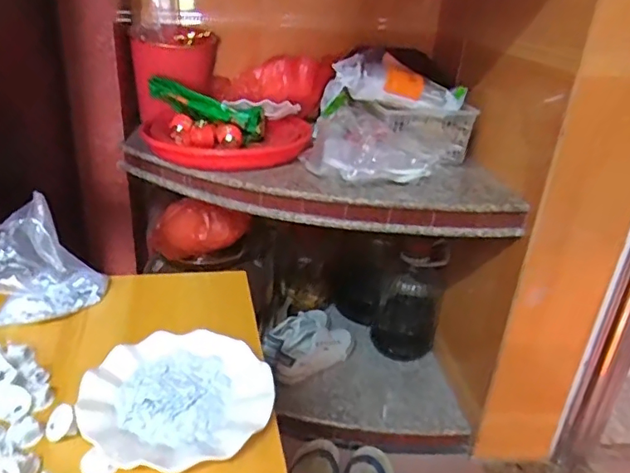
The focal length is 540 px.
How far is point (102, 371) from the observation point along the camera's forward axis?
533mm

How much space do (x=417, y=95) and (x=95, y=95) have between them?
0.703m

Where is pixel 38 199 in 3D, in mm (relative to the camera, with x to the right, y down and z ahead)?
(-359, -48, 681)

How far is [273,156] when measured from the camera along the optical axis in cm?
104.2

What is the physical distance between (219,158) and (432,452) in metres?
0.782

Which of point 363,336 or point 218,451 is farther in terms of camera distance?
point 363,336

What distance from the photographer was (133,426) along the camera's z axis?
490 mm

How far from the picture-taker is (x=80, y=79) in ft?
3.873

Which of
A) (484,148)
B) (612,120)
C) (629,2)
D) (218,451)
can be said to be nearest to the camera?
(218,451)

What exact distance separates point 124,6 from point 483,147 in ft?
3.211

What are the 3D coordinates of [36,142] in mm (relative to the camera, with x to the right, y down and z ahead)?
(-680, -230, 1282)

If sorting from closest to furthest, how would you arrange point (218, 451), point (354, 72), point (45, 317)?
point (218, 451) < point (45, 317) < point (354, 72)

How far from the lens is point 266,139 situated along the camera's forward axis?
48.44 inches

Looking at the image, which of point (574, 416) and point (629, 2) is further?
point (574, 416)

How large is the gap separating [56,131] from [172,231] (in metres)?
0.376

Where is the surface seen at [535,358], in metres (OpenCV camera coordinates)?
(0.483, 0.268, 1.229)

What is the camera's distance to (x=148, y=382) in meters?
0.536

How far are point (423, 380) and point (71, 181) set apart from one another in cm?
101.9

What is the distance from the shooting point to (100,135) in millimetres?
1252

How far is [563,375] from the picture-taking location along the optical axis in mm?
1196

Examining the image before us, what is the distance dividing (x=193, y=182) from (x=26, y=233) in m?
0.448

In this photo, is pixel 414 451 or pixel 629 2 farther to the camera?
pixel 414 451

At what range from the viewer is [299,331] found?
134.6 cm
